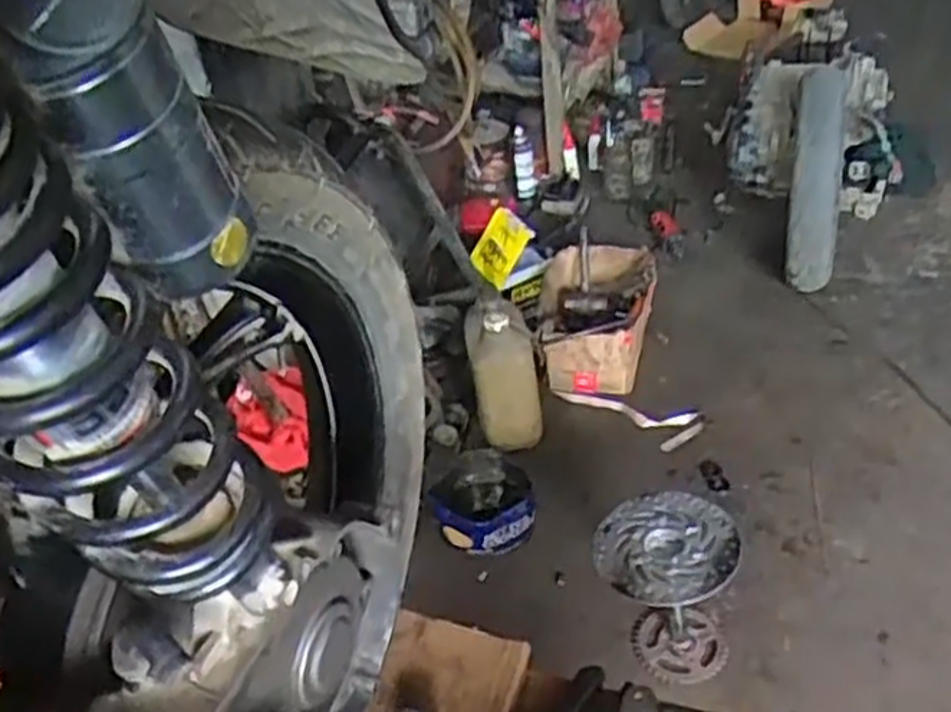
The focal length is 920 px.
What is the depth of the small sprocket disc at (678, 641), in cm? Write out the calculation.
Endpoints: (630, 645), (728, 646)
Actual span ≈ 15.8 cm
Span in pixels = √((728 − 630)² + (646 − 645)²) = 98 px
Distance from the camera = focal length × actual span / span in pixels = 920 × 15.8 / 98 = 148.3 cm
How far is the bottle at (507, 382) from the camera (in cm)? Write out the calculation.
Endpoints: (491, 298), (516, 451)
Actual span ≈ 30.8 cm
Span in pixels = √((516 − 491)² + (451 − 298)²) = 155 px
Distance from the camera = focal length × actual span / span in pixels = 920 × 30.8 / 155 = 182.8 cm
